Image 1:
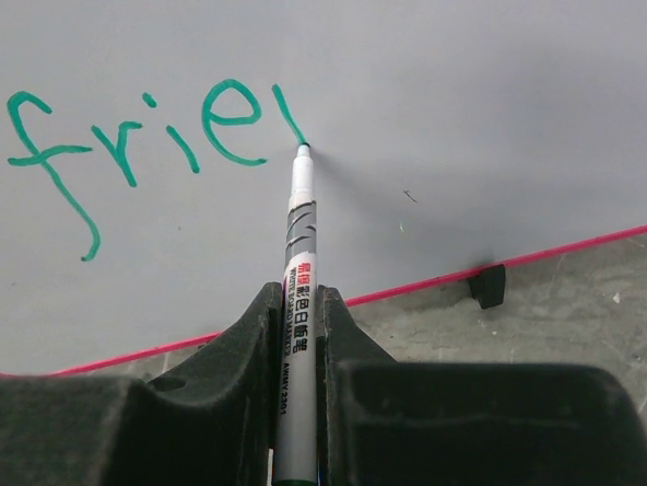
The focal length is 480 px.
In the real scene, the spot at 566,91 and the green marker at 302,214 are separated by 12.2 cm, point to point.
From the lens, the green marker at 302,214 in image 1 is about 15.8 cm away.
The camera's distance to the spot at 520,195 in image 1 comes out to 22.8 cm.
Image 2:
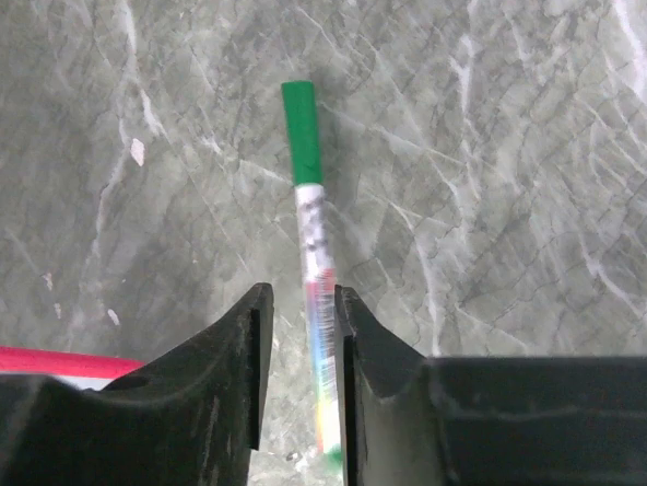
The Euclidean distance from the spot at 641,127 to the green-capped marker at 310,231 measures 11.7 cm.
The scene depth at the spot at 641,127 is 15.5 cm.
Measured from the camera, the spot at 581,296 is 16.3 cm away.
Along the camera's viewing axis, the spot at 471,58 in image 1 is 17.4 cm out.
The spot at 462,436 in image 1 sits 3.2 cm from the camera.
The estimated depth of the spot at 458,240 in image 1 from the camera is 24.3 cm.
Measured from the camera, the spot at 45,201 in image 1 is 18.8 cm away.
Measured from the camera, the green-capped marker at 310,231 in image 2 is 17.6 cm away.
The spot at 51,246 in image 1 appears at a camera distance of 20.5 cm.
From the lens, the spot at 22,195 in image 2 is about 22.5 cm away.
